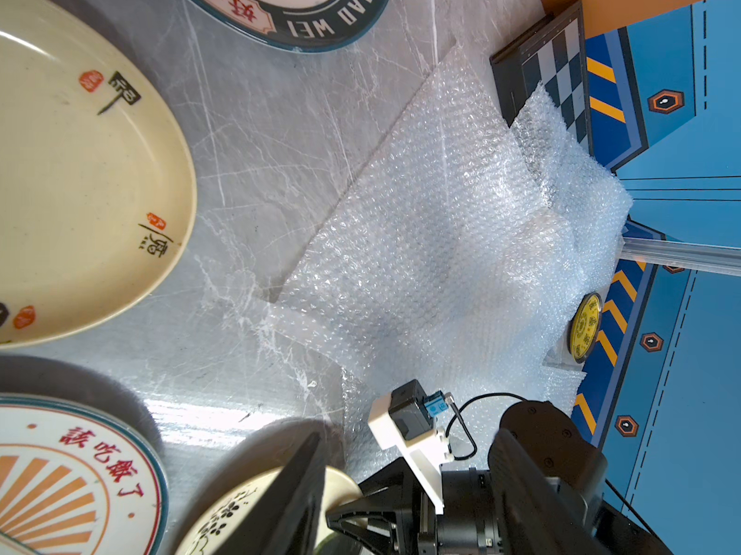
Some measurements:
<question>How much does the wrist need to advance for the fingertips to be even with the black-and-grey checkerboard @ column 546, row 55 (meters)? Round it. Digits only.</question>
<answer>0.37</answer>
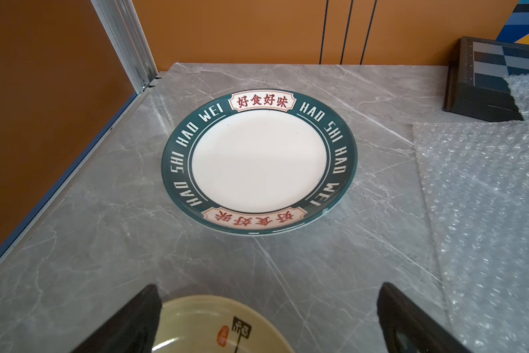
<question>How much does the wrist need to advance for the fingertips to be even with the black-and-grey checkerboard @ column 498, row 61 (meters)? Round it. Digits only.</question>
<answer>0.27</answer>
